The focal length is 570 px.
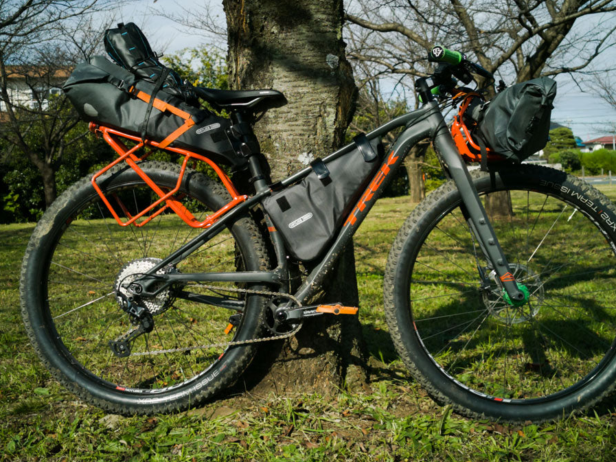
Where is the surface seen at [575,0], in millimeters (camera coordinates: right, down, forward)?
(3729, -3219, 7873)

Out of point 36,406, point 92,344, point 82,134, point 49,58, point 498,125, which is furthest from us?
point 82,134

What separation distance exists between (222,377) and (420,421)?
925 mm

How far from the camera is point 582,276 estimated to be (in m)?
5.39

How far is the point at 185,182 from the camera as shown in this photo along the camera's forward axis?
107 inches

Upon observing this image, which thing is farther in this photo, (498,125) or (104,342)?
(104,342)

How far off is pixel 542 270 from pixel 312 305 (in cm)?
128

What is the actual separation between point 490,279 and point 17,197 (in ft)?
73.7

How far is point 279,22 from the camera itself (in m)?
2.81

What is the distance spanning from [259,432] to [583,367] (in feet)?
5.99

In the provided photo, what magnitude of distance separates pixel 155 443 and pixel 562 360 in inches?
86.4

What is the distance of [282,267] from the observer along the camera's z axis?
8.62ft

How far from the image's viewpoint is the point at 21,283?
109 inches

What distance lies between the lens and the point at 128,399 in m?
2.68

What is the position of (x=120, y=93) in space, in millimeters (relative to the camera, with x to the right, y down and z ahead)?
(-852, -625, 2666)

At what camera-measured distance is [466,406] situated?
2.46m

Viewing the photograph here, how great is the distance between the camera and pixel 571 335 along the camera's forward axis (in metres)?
3.55

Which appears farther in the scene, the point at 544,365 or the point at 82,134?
the point at 82,134

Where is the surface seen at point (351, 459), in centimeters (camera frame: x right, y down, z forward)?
(17, 91, 225)

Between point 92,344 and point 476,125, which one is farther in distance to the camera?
point 92,344

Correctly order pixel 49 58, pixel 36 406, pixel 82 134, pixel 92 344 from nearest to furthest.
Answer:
pixel 36 406, pixel 92 344, pixel 49 58, pixel 82 134

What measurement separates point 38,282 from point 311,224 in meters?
1.34

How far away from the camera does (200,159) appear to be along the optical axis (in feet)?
8.80
